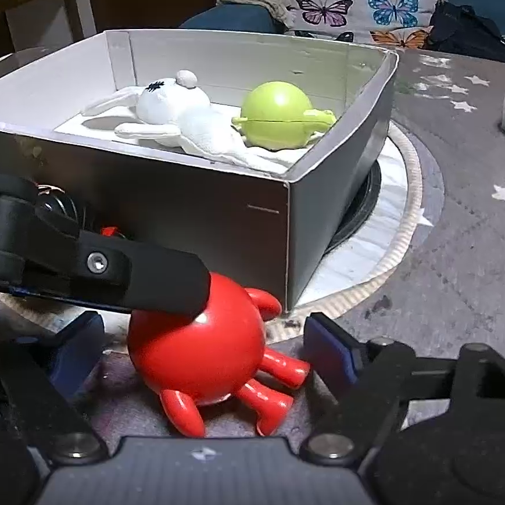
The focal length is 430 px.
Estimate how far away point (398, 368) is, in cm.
8.1
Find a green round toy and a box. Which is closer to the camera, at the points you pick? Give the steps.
Green round toy: at (279, 117), depth ≈ 25.8 cm
Box: at (262, 230), depth ≈ 16.5 cm
Comparison: 16.5 < 25.8
Answer: box
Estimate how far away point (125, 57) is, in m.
0.400
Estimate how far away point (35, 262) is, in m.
0.086
